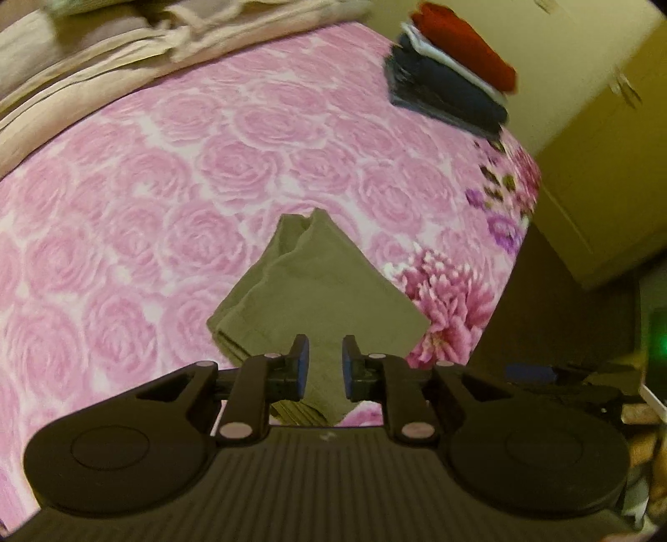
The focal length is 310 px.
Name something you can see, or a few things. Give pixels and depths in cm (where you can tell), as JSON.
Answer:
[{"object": "pale cabinet", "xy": [605, 167]}, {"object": "folded olive-green cloth", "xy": [317, 288], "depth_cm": 35.4}, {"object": "pink rose-patterned bedspread", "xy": [167, 188], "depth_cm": 38.9}]

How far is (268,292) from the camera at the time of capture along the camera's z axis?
0.33 meters

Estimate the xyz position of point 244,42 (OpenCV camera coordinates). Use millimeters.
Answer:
(-190, -509, 559)

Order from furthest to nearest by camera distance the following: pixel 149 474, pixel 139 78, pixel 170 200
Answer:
pixel 139 78, pixel 170 200, pixel 149 474

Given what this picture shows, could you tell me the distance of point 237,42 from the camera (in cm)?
54.1

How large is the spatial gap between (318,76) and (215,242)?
0.47 meters

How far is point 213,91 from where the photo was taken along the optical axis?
19.57 inches

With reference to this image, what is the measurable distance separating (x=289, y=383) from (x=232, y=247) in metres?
0.31

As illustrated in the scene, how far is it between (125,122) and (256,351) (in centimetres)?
44.9

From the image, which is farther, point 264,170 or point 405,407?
point 264,170

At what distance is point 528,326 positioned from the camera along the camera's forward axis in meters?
1.20

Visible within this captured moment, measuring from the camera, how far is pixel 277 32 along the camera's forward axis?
607mm

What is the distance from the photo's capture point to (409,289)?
1.378ft

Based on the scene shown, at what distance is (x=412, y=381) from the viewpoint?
8.4 cm

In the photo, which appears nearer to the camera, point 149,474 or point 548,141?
point 149,474

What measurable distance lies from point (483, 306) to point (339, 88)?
1.731 ft

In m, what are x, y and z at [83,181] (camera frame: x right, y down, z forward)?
(-0.372, -0.128, 0.352)

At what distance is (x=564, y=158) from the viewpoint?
1.19 m
